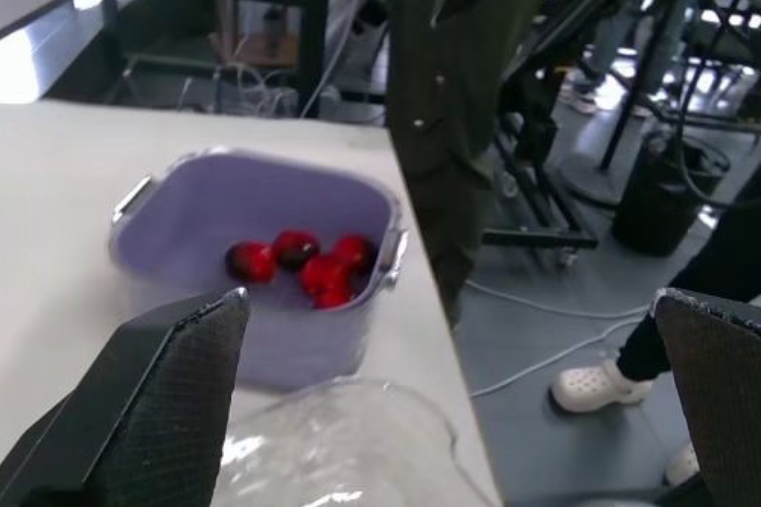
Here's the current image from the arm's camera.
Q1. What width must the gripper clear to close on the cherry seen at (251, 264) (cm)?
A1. 3.2 centimeters

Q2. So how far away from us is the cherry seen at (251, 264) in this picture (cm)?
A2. 38.9 centimeters

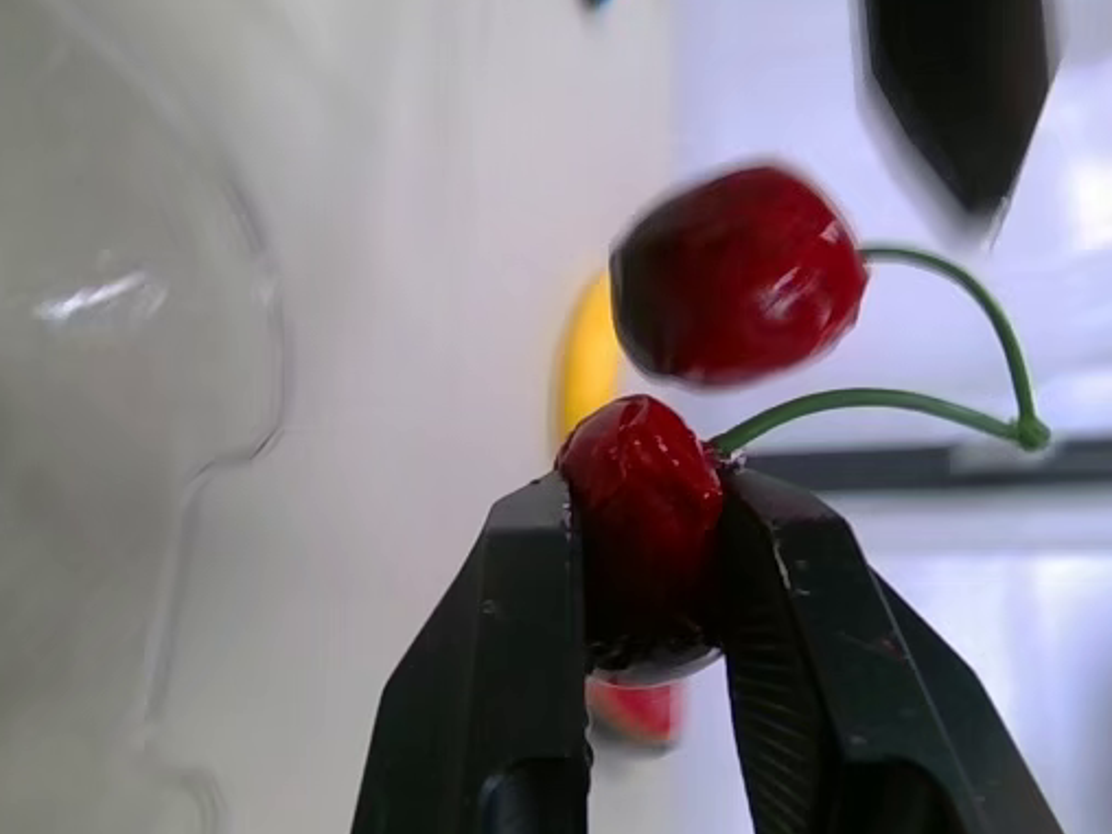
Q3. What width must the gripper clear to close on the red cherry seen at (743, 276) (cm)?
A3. 3.0 centimeters

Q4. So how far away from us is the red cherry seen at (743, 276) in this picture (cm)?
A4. 9.5 centimeters

